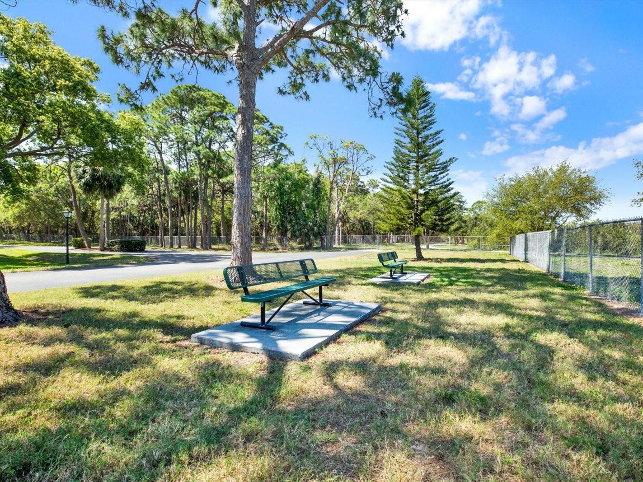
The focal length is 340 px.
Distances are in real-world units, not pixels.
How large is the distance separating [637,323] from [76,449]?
269 inches

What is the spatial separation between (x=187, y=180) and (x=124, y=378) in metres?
34.1

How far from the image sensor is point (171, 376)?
3.12m

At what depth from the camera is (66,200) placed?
138ft

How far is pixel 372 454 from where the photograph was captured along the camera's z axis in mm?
2023

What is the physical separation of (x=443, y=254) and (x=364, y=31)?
58.9 ft

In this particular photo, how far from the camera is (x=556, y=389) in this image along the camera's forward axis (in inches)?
111

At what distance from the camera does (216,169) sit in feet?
93.3

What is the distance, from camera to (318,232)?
35488 millimetres

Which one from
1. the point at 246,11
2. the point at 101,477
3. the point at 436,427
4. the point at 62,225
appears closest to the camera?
the point at 101,477

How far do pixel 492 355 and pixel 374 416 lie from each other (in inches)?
74.6

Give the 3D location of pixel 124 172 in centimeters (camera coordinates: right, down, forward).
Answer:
(-1143, -397, 1984)

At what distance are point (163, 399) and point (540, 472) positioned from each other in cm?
261

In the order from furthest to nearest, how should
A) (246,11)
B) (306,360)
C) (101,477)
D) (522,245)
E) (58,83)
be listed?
1. (522,245)
2. (58,83)
3. (246,11)
4. (306,360)
5. (101,477)

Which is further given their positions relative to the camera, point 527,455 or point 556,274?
point 556,274

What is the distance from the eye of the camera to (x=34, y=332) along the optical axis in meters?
4.34

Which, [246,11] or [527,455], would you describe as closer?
[527,455]

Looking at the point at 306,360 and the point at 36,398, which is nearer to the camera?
the point at 36,398

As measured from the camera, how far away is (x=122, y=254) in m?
22.4

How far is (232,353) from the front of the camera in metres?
3.79

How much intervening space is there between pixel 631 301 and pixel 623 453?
5.75 metres

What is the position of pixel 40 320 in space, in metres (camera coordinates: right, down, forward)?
(-4.00, 1.14, 4.91)

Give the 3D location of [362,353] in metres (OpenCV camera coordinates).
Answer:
(0.45, 1.24, 3.71)
